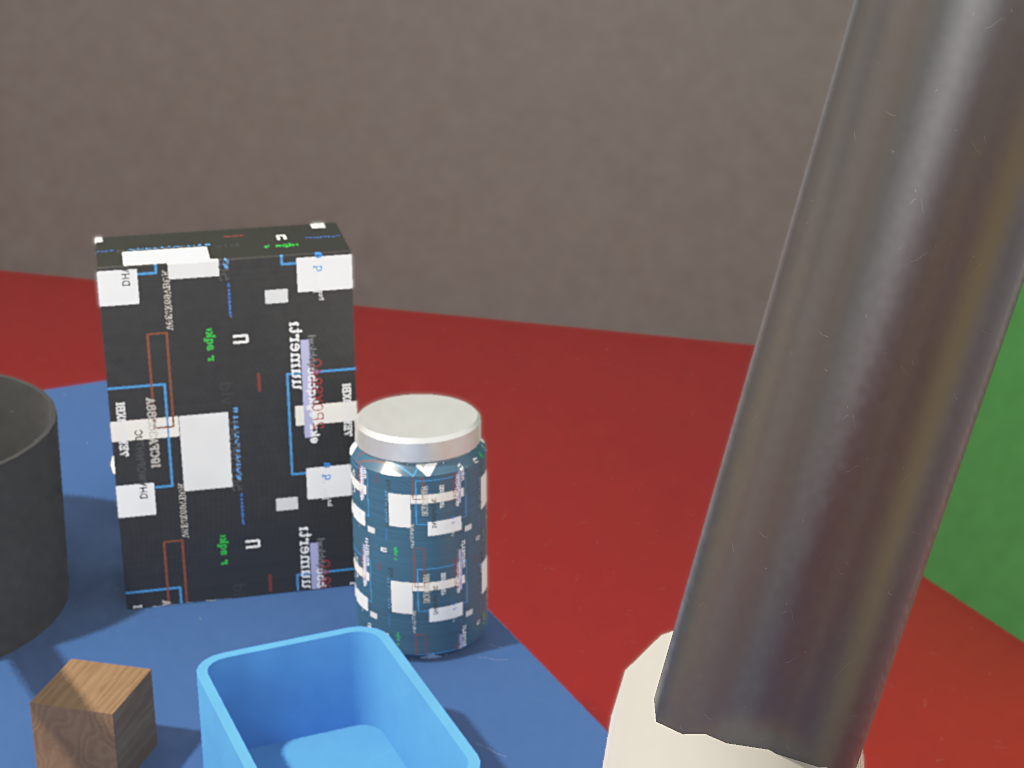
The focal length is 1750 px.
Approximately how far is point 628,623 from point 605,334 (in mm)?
1134

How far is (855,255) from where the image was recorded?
0.427 m

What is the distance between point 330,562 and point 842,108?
27.01 inches

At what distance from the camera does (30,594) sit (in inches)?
39.39

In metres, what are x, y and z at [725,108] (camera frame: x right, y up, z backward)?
(0.382, 0.493, -3.136)

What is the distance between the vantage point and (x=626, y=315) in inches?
131.05

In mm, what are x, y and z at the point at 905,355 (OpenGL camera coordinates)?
(96, 7, -429)

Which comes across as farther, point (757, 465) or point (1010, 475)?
point (1010, 475)

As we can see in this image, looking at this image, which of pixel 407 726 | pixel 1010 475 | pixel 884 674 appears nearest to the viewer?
pixel 884 674

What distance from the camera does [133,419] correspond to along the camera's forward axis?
1.002m

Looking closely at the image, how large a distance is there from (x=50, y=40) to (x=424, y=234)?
853 mm

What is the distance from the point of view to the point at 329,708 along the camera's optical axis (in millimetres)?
908

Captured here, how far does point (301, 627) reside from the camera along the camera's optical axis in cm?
102.3

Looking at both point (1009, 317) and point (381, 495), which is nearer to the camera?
point (1009, 317)

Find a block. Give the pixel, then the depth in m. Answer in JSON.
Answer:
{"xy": [94, 717], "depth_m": 0.854}

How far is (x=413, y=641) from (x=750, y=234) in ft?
7.594

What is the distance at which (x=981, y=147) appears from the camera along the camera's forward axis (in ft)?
1.344

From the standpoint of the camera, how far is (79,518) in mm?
1162
